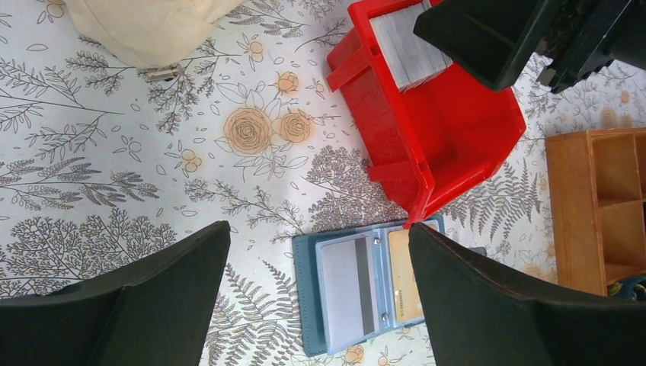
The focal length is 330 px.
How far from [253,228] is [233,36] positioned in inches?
6.29

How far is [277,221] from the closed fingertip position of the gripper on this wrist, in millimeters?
134

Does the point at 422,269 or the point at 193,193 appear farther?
the point at 193,193

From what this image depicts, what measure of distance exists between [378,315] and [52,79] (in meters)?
0.313

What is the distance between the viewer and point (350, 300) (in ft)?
0.935

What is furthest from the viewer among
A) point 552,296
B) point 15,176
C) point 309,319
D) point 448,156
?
point 448,156

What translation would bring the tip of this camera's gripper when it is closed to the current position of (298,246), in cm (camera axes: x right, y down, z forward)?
(-2.1, 3.2, 13.0)

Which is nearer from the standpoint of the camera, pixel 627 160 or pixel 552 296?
pixel 552 296

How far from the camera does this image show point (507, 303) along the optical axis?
2.77 inches

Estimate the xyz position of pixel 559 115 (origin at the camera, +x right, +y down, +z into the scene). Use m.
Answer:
(0.301, -0.091, 0.416)

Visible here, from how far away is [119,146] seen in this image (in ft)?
0.777

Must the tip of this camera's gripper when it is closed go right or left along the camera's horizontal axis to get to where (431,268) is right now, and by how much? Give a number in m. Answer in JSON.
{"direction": "right", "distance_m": 0.041}

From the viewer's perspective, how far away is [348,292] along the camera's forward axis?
28.4 cm

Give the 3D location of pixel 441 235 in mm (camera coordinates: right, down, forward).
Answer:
(43, 18, 121)

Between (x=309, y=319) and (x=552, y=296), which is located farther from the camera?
(x=309, y=319)

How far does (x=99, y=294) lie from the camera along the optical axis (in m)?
0.067

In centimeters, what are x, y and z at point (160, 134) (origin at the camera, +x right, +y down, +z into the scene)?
(-12.5, -3.9, 24.7)

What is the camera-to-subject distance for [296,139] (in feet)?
0.940

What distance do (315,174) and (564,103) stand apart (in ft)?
1.176

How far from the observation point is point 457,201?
34.9 cm

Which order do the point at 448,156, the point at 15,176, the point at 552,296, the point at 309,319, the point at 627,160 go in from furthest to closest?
the point at 627,160, the point at 448,156, the point at 309,319, the point at 15,176, the point at 552,296

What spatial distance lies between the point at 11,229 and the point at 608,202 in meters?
0.573

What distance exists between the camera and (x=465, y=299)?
0.090 m

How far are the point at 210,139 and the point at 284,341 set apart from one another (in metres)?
0.179

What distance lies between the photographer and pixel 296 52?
28.9 cm

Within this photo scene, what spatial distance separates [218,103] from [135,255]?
0.429 ft

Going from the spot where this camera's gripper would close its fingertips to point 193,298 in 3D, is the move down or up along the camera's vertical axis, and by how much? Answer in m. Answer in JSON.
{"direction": "down", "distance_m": 0.018}
